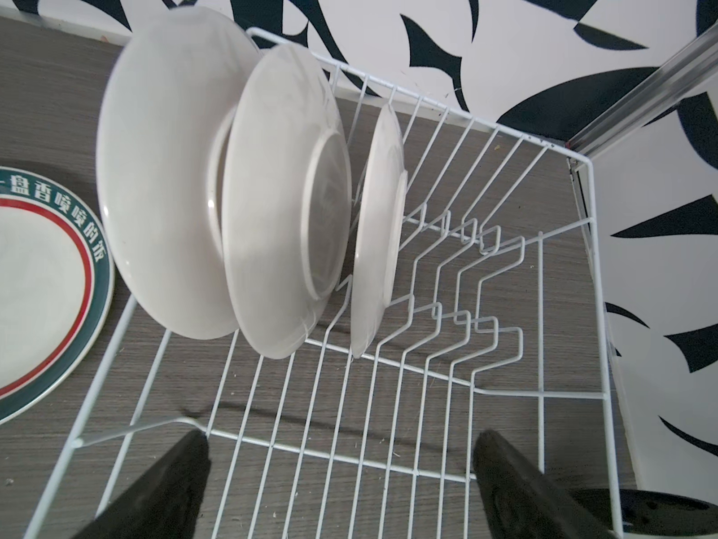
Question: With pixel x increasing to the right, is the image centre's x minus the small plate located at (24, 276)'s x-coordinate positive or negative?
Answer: Positive

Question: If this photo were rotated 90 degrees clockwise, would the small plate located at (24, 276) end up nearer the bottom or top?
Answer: Top

